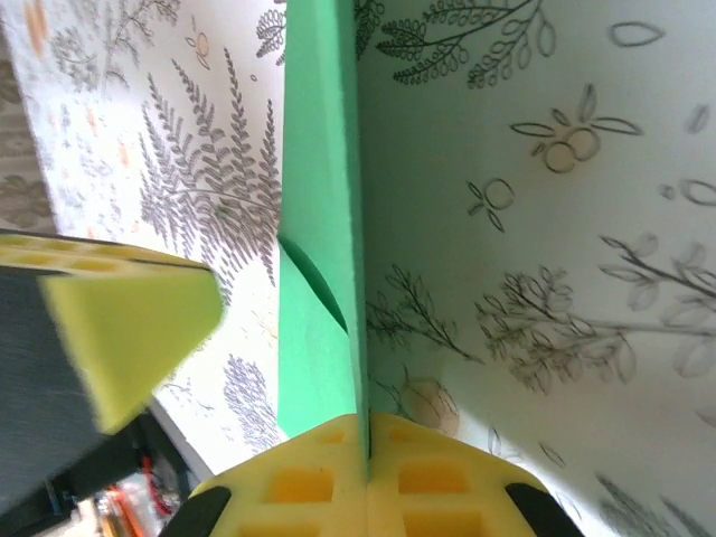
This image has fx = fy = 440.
Of the two, the spot at (141, 153) and the spot at (622, 168), which is closest to the camera?
the spot at (622, 168)

Check which of the spot at (93, 196) and the spot at (590, 317) is farther from the camera.
the spot at (93, 196)

Less than 4.8 cm from the camera: is that where the spot at (91, 247) is? Reply YES or NO.
NO

